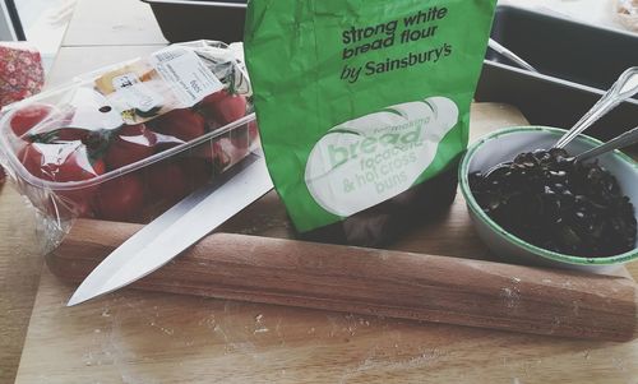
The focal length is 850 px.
Please give distance of the kitchen knife near (178, 227) from the metal spoon near (511, 55). Answer in millimetres. Just the number.
=> 358
Does the kitchen knife near (178, 227) or the metal spoon near (511, 55) sit farther from the camera?
=> metal spoon
